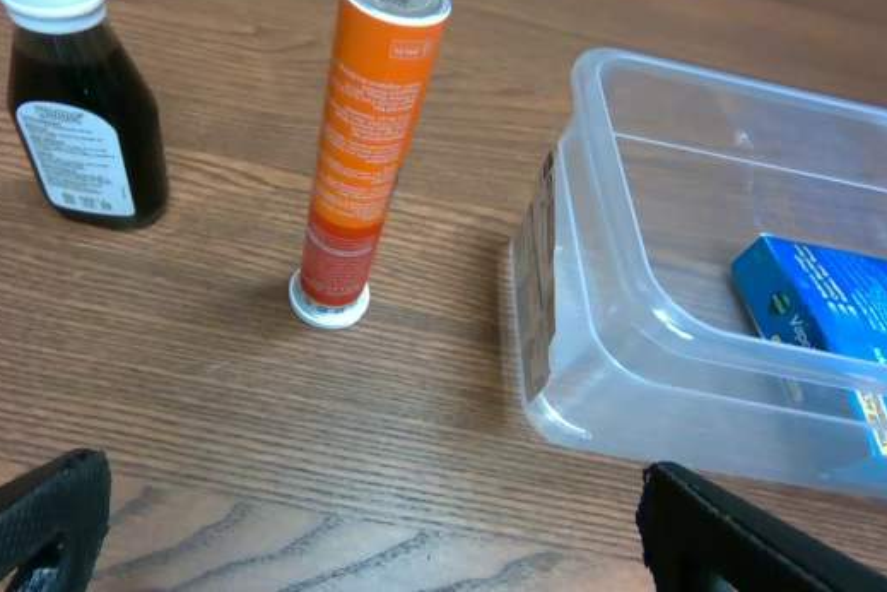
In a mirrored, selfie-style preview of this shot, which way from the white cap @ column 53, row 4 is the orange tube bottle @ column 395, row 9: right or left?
left
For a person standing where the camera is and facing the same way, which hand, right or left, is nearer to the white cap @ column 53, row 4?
left
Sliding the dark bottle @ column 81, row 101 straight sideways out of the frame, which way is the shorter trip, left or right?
left
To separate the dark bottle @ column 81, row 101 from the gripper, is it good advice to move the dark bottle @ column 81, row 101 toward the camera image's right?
no
